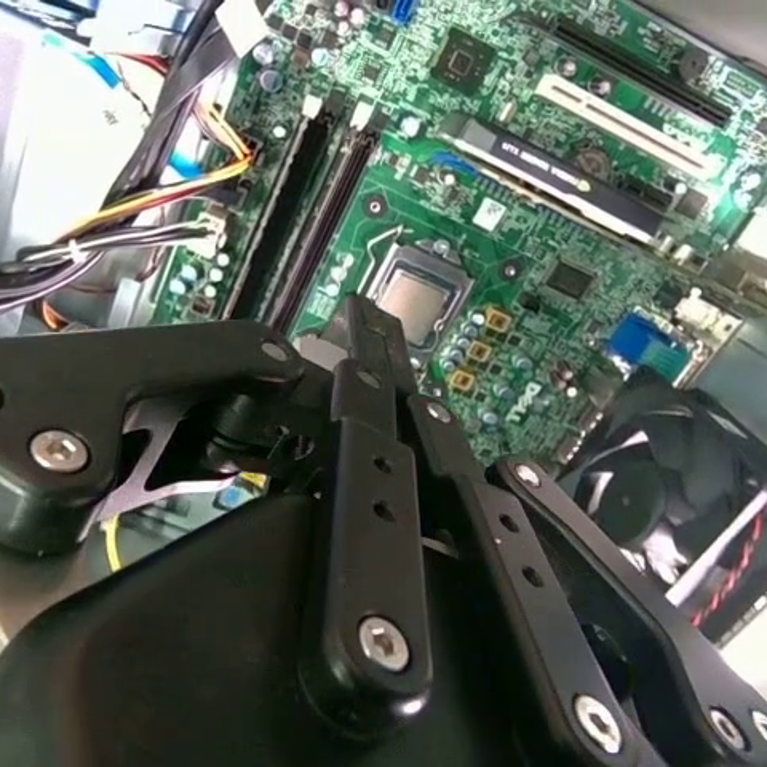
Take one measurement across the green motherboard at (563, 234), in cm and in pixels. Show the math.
Real size ≈ 24.5 cm
Opposite edges: (234, 95), (746, 311)
Apparent size = √((746 - 234)² + (311 - 95)²) = 556 px
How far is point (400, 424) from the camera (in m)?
0.127
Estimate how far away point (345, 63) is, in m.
0.275
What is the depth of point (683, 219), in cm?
30.0
